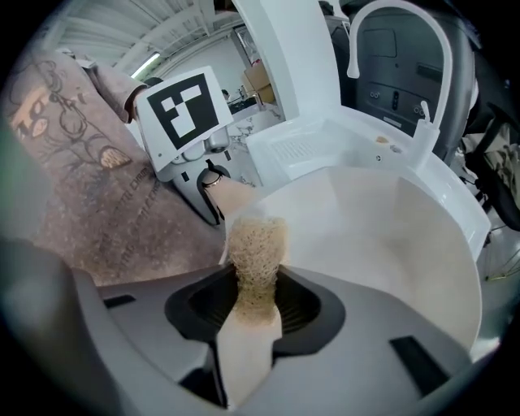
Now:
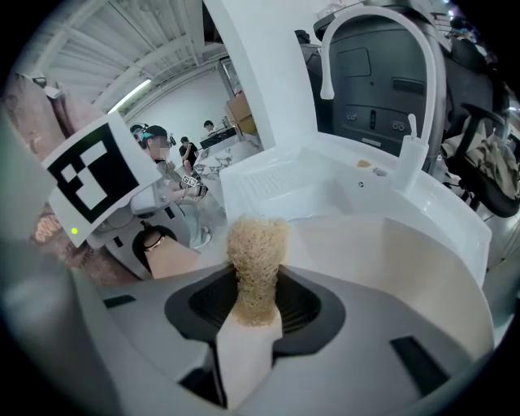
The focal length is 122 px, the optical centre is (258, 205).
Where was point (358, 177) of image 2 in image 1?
[376, 151]
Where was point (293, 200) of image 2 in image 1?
[316, 166]
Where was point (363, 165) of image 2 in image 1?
[382, 141]
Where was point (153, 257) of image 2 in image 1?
[215, 194]
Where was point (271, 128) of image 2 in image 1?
[296, 99]
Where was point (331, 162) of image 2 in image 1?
[353, 136]
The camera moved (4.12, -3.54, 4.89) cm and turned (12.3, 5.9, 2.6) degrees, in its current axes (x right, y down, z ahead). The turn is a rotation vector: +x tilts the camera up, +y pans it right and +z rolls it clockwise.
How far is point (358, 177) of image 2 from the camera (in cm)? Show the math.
Match in image 1: (376, 151)
Lens distortion: too large to triangulate
Depth by eye ≈ 28.0 cm
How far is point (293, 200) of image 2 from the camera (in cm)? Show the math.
Match in image 1: (316, 166)
Lens distortion: small
With the camera's turn undone = (316, 166) rotated by (-12.3, -5.9, -2.6) degrees = (298, 192)
Parallax in y = 192 - 200 = -8 px, too small to triangulate
Depth by eye ≈ 35.4 cm
